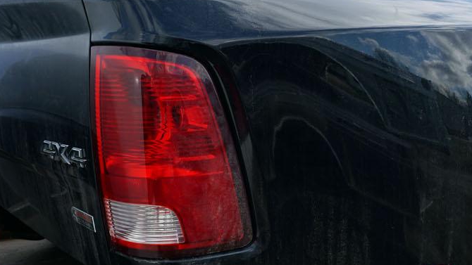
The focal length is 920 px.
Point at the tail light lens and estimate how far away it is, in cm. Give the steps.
Location: (165, 155)
Endpoints: (129, 48), (199, 254)
Apparent size = √((199 − 129)² + (254 − 48)²) = 218 px
Real size ≈ 39.6 cm
Distance from the camera = focal length × real size ÷ apparent size = 920 × 39.6 ÷ 218 = 167.1 cm
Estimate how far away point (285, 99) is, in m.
1.713
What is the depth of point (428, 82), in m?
1.838
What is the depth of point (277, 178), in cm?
173.2
